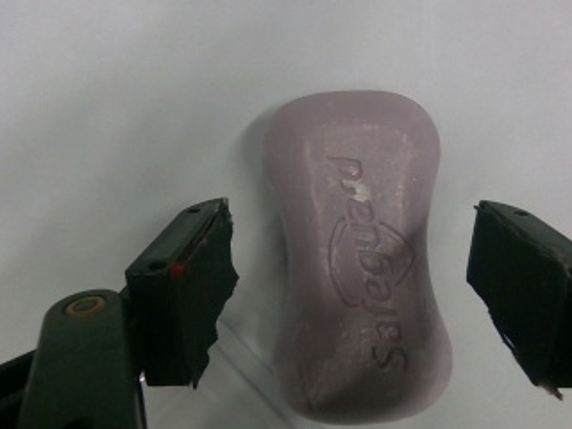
Measured from the camera, point (442, 344) is 102 millimetres away.
The depth of the white sheet at (72, 108) is 131 millimetres.
The mauve soap bar at (358, 168) is at a depth of 98 millimetres.
